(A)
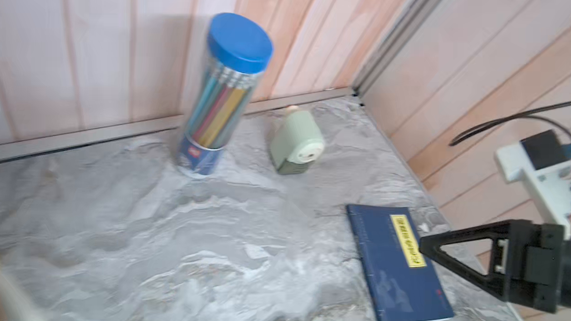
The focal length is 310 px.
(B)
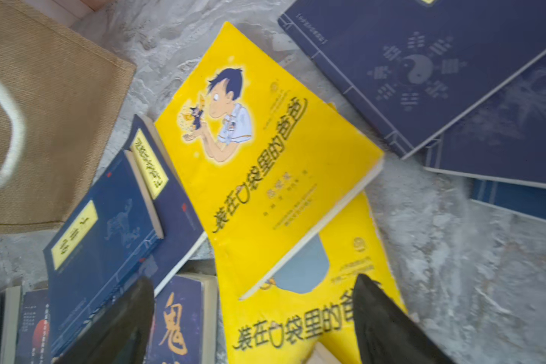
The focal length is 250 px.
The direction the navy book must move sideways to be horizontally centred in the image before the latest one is left.
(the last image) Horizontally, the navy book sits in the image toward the right.
